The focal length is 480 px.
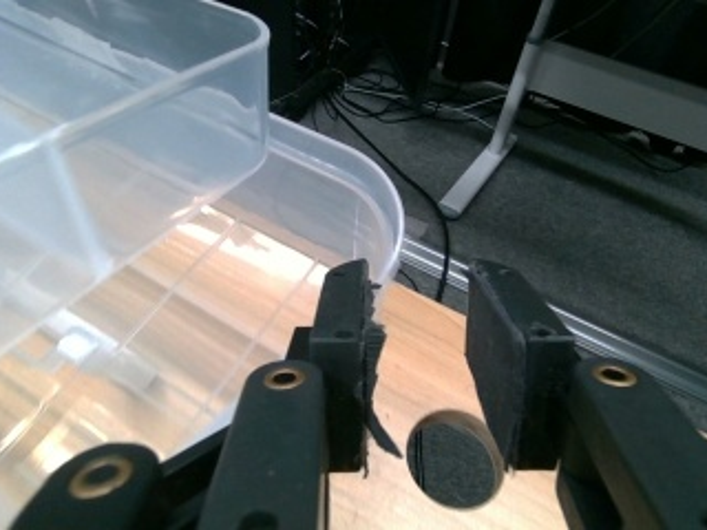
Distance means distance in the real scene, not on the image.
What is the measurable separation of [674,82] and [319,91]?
1.05 meters

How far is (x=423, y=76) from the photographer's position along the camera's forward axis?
1582 millimetres

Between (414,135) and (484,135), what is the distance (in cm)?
25.3

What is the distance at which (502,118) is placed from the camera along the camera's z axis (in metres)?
1.46

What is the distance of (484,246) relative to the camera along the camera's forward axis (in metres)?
1.30

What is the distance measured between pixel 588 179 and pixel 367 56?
971mm

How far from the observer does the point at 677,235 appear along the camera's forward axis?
138.8cm

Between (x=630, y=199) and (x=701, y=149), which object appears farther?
(x=630, y=199)

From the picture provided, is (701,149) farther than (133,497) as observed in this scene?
Yes

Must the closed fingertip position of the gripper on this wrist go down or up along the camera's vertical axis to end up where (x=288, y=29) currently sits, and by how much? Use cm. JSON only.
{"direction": "up", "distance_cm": 69.0}

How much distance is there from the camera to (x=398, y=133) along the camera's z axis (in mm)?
1618

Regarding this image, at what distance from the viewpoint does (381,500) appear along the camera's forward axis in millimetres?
219

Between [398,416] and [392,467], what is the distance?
0.086 feet

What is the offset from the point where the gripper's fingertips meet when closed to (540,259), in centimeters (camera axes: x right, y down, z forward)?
(49.4, -2.2, 117.0)

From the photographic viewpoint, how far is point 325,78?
1.64 m

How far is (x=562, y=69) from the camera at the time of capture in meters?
1.30

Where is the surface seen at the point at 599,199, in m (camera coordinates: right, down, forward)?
(0.777, -0.206, 1.470)

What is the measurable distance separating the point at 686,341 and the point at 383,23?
1412 mm

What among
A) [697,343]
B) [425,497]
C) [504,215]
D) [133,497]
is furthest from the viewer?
[504,215]

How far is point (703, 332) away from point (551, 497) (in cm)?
122.1

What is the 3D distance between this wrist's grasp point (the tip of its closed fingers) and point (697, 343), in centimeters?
132.8

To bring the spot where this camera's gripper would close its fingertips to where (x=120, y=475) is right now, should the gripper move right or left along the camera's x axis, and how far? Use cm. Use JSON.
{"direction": "left", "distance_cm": 4.1}

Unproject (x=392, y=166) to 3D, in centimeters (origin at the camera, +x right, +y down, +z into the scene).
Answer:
(12.2, -30.6, 149.1)

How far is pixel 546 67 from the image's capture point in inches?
51.93

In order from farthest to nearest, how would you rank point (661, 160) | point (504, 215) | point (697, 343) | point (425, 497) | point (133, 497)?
1. point (661, 160)
2. point (504, 215)
3. point (697, 343)
4. point (425, 497)
5. point (133, 497)

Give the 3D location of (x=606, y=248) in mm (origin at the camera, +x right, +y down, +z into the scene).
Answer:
(721, -47, 1327)

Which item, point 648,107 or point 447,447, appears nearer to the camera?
point 447,447
